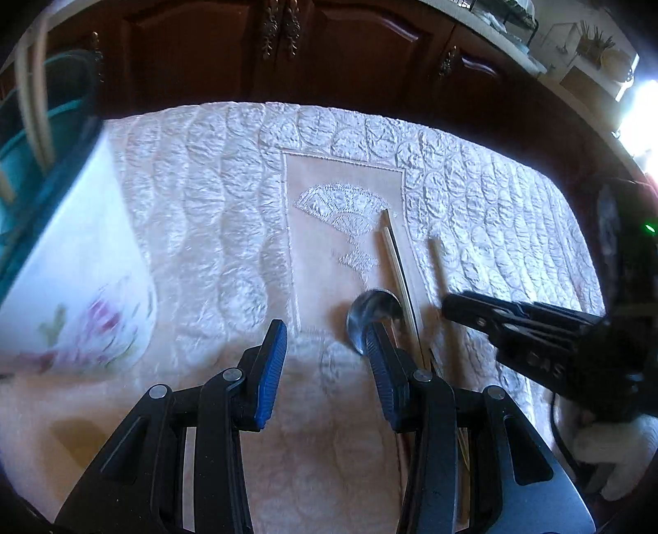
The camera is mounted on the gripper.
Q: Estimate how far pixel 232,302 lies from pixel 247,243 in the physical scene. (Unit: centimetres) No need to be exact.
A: about 4 cm
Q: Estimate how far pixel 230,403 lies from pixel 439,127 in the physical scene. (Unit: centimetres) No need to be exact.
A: about 83 cm
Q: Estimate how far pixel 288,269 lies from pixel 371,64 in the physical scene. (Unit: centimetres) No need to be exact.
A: about 57 cm
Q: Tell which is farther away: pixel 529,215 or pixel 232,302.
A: pixel 529,215
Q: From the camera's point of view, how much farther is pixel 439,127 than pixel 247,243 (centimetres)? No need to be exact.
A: about 47 cm
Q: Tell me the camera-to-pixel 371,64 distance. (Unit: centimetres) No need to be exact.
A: about 44 cm
